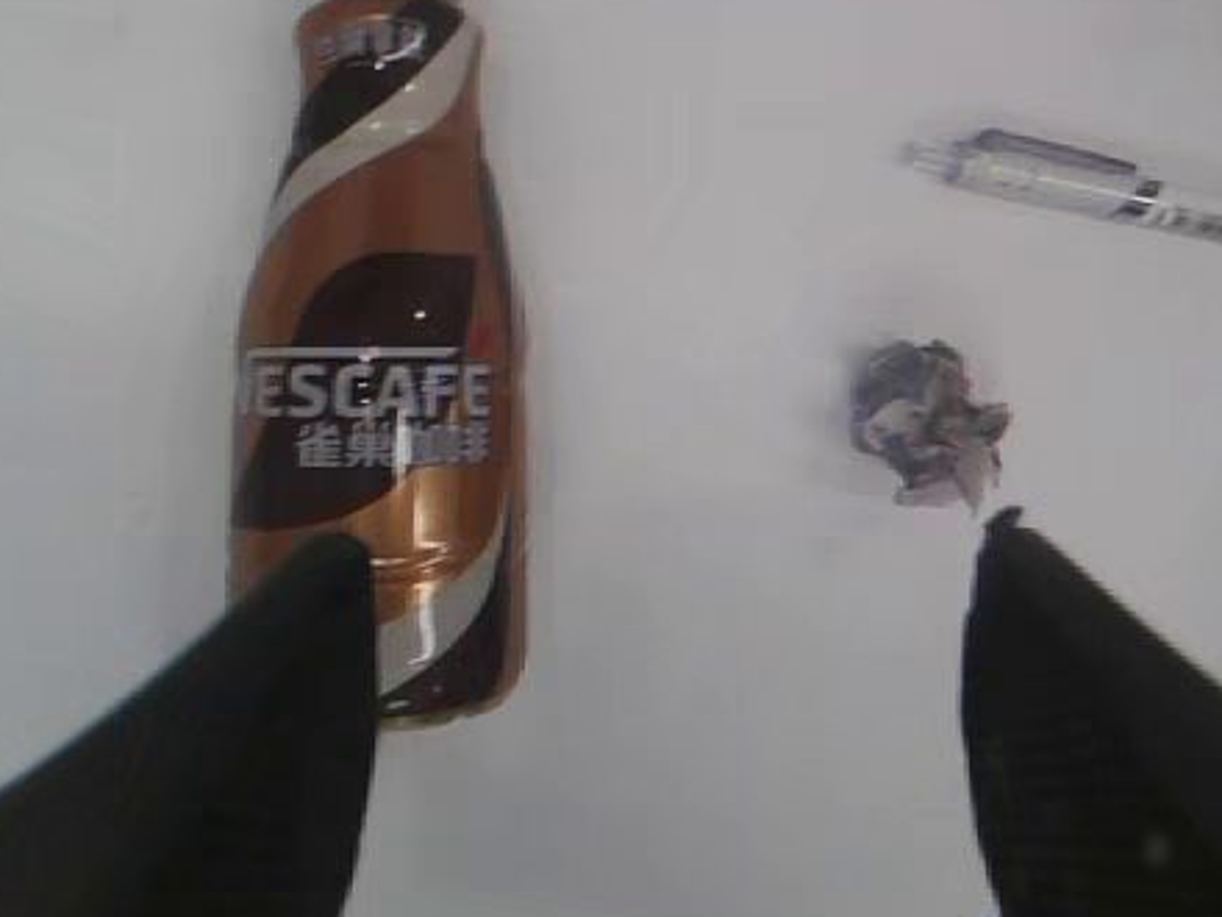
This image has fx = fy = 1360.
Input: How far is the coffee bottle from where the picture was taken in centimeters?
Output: 25
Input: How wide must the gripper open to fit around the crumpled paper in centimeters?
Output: 4
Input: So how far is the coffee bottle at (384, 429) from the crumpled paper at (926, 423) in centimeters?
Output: 12
